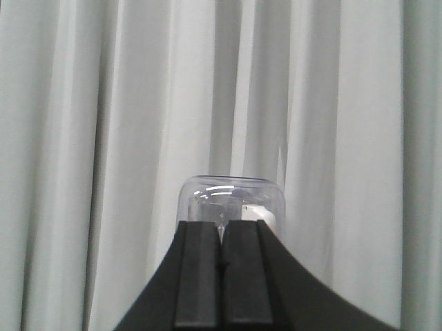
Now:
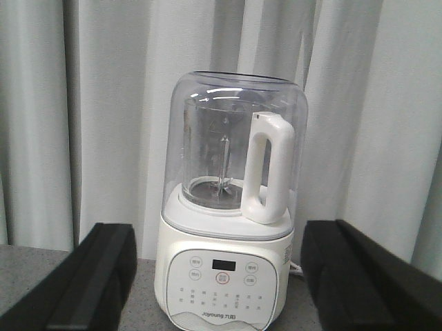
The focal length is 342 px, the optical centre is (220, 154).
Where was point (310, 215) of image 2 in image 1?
hidden
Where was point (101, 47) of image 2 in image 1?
[123, 160]
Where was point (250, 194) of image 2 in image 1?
hidden
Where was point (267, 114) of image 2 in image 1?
[253, 206]
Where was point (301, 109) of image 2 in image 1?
[280, 201]
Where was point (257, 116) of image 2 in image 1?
[245, 208]
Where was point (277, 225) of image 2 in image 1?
hidden
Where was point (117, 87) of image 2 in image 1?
[133, 190]
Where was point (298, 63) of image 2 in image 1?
[278, 168]
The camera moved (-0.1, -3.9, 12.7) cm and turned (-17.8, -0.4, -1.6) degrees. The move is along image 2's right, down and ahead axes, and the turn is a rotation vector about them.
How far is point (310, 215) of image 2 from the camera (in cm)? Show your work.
Match in image 1: hidden, so can't triangulate
Depth by eye ≈ 63.6 cm
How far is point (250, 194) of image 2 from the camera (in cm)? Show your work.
Match in image 1: hidden, so can't triangulate
Depth by eye ≈ 48.8 cm
